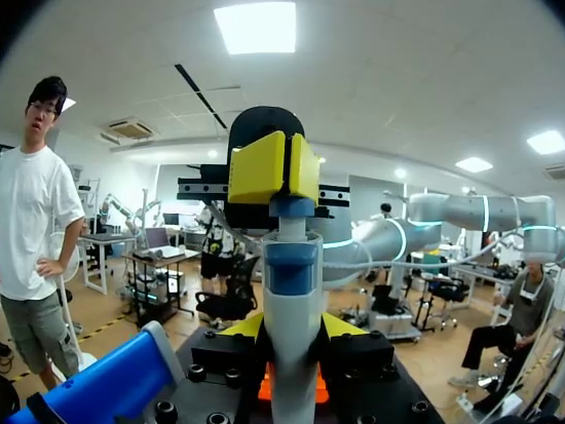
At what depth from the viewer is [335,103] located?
2389 mm

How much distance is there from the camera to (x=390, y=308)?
1914mm

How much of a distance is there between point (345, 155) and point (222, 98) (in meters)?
2.518

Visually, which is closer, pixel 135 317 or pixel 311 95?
pixel 135 317

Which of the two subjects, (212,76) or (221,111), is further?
(221,111)

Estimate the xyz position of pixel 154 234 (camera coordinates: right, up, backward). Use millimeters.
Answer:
(-1331, -206, -1983)

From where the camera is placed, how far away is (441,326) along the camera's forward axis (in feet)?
6.566

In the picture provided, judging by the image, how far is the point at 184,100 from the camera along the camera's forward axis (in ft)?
7.823

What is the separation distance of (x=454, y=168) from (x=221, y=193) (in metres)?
5.048

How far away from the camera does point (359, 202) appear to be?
208.15 inches

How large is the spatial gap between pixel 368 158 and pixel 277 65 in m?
2.768

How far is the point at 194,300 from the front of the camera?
2597 millimetres

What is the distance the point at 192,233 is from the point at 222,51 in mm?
4458

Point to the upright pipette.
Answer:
(291, 274)

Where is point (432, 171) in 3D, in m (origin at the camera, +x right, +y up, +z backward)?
(3.156, 0.929, -3.778)

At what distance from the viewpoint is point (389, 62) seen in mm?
1419

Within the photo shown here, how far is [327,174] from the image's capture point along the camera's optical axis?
5369 mm
